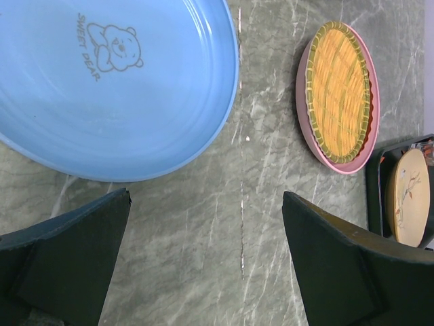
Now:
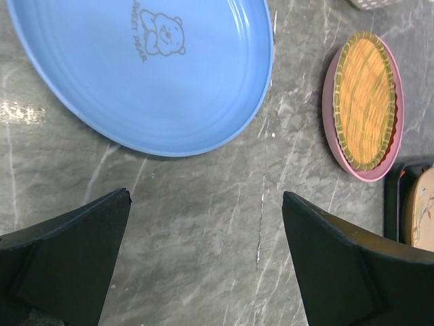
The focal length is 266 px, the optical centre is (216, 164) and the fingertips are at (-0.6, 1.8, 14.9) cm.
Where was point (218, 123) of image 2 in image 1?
[186, 136]
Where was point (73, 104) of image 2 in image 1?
[16, 141]
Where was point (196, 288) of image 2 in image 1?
[181, 307]
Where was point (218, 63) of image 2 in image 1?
[181, 71]
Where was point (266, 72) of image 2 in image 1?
[232, 76]
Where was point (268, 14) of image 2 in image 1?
[229, 12]
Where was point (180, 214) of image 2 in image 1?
[155, 235]
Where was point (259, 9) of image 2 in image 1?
[218, 8]
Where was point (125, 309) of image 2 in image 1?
out of view
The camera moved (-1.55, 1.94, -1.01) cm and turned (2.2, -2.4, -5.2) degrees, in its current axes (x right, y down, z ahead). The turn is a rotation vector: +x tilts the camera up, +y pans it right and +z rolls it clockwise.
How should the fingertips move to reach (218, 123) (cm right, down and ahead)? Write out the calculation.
In image 1: (186, 136)
Lens distortion: small
Corrected for the turn = (186, 136) rotated by (-2.2, 2.4, 5.2) degrees = (199, 144)
Shift in y = 144 - 123 = 21 px
Pixels from centre = 144 - 164 = -20 px
Depth = (focal length * move down - pixels from centre * move ahead) / shift = (266 * 1.94 - (-20) * (-1.01)) / 21 = (516.04 - 20.2) / 21 = 495.84 / 21 = 23.6 cm
Right of the camera = (x - centre x) * depth / focal length = (218 - 216) * 23.6 / 266 = 0.2 cm
Down from the camera = (y - centre y) * depth / focal length = (123 - 164) * 23.6 / 266 = -3.6 cm
From the fingertips = (right, down, depth) - fingertips = (0.2, -3.6, 23.6) - (-0.6, 1.8, 14.9) = (0.8, -5.4, 8.7) cm
Is that point where the fingertips would close? no
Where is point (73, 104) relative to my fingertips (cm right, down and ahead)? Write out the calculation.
In image 1: (16, 141)
Lens distortion: small
Corrected for the turn = (16, 141) rotated by (-2.2, 2.4, 5.2) degrees = (36, 135)
Shift in x = 36 - 73 = -37 px
Pixels from centre = 36 - 216 = -180 px
Depth = (focal length * move right - pixels from centre * move ahead) / shift = (266 * (-1.55) - (-180) * (-1.01)) / (-37) = (-412.3 - 181.8) / (-37) = -594.1 / (-37) = 16.1 cm
Right of the camera = (x - centre x) * depth / focal length = (73 - 216) * 16.1 / 266 = -8.7 cm
Down from the camera = (y - centre y) * depth / focal length = (104 - 164) * 16.1 / 266 = -3.6 cm
From the fingertips = (right, down, depth) - fingertips = (-8.7, -3.6, 16.1) - (-0.6, 1.8, 14.9) = (-8.1, -5.4, 1.2) cm
Is that point where the fingertips would close? no
